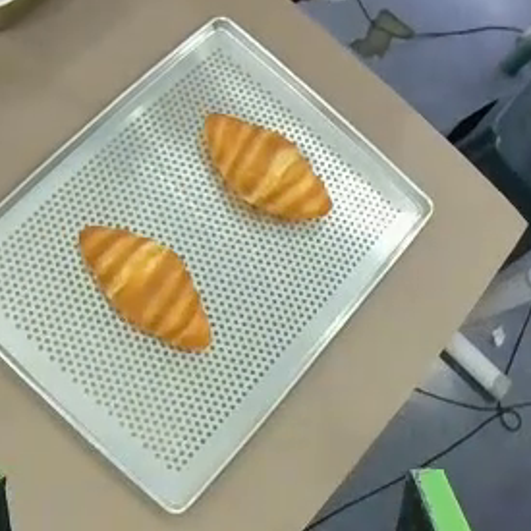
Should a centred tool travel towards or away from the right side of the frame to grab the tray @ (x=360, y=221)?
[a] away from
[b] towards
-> [b]
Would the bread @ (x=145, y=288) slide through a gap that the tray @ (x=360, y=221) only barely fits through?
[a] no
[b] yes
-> [b]
